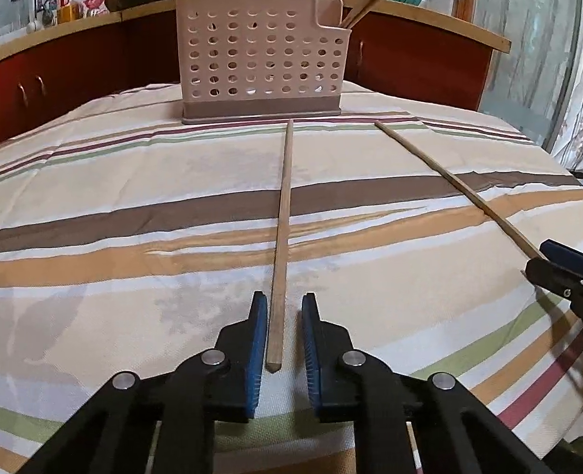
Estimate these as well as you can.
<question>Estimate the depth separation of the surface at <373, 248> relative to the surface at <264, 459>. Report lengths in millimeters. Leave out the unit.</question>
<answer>84</answer>
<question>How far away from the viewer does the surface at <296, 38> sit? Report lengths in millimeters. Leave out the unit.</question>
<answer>247</answer>
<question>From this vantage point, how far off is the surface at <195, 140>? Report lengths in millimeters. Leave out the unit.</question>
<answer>255</answer>
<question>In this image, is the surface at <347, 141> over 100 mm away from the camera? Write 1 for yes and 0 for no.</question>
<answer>1</answer>
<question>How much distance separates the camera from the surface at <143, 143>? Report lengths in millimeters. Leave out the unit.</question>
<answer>250</answer>
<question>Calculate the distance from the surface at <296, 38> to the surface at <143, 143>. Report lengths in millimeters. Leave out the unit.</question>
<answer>188</answer>
